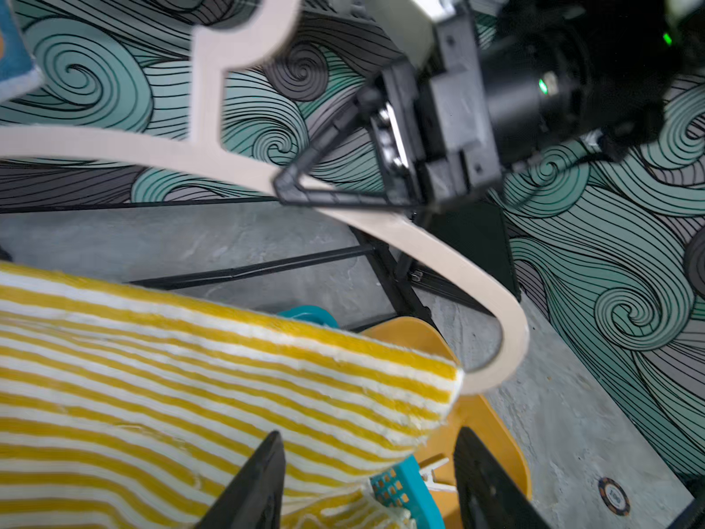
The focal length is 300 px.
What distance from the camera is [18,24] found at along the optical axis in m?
0.409

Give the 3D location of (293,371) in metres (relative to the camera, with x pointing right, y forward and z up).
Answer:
(-0.039, 0.201, -0.068)

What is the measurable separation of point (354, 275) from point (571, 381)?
418 mm

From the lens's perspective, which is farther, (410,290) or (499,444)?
(410,290)

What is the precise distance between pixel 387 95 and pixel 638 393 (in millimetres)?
684

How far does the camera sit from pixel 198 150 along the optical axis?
0.542 ft

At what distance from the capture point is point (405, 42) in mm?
148

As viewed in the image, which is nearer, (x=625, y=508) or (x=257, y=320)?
(x=257, y=320)

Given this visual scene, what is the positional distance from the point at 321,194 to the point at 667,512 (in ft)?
2.015

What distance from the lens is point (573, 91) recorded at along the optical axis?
0.428ft

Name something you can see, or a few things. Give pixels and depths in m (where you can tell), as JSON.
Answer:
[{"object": "beige hanger", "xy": [437, 259]}, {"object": "striped towel", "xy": [182, 389], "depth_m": 0.194}]

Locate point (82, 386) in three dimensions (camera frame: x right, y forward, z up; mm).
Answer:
(-161, 186, -68)

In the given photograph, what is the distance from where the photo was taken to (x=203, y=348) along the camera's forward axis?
0.192 meters

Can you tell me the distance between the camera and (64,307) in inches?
7.14

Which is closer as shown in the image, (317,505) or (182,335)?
(182,335)

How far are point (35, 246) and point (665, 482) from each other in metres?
0.990

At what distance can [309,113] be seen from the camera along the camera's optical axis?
0.607 meters

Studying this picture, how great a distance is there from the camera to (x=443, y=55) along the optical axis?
114 mm
